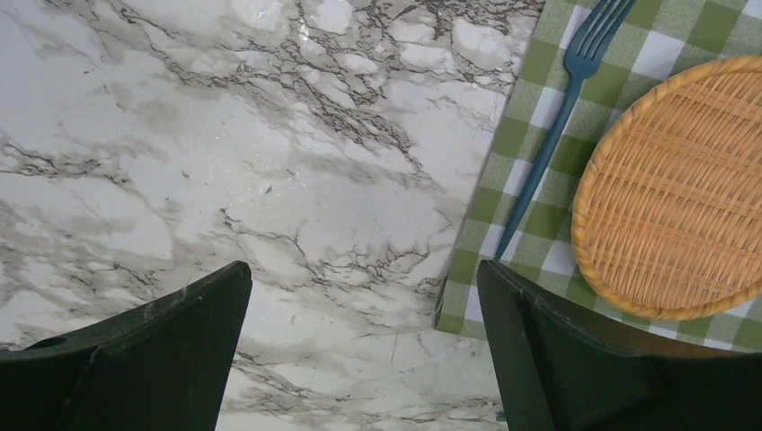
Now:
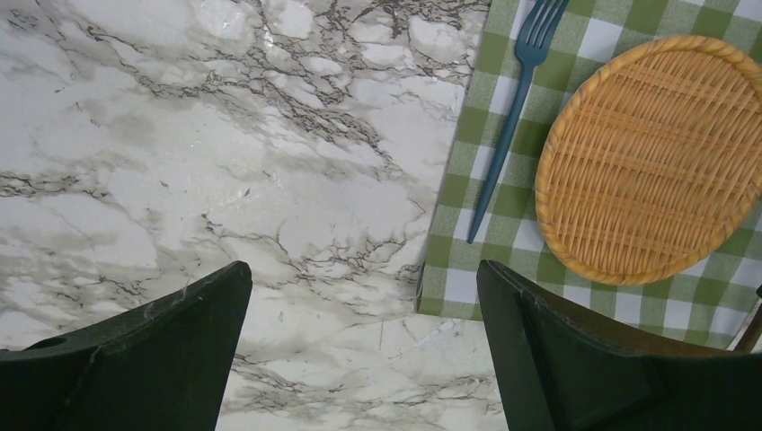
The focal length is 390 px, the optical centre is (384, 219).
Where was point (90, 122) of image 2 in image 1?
[116, 106]
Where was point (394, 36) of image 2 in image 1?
[436, 37]
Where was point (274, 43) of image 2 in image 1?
[309, 37]
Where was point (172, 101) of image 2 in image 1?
[201, 90]
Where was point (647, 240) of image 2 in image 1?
[689, 273]
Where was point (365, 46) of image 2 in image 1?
[404, 46]
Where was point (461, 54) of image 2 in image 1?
[505, 61]
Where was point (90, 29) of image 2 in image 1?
[123, 10]
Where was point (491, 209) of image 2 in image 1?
[523, 227]
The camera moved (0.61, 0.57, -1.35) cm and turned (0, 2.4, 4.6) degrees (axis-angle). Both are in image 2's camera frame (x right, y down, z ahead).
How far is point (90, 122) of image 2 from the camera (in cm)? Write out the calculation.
Match in image 1: (116, 106)
Lens distortion: small
Without the rotation = (116, 106) rotated by (0, -2.4, -4.6) degrees = (83, 126)
Parallax in x = 83 - 90 = -7 px, too small to triangulate
Depth: about 24.7 cm
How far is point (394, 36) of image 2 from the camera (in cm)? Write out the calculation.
Match in image 1: (436, 37)
Lens distortion: small
Without the rotation = (436, 37) rotated by (0, -2.4, -4.6) degrees = (405, 35)
Parallax in x = 405 - 394 = 11 px
Pixels from centre = 405 - 384 = 21 px
Depth = (focal length * move right - pixels from centre * move ahead) / parallax = (390 * 0.61 - 21 * (-1.35)) / 11 = (237.9 - (-28.35)) / 11 = 266.25 / 11 = 24.2 cm
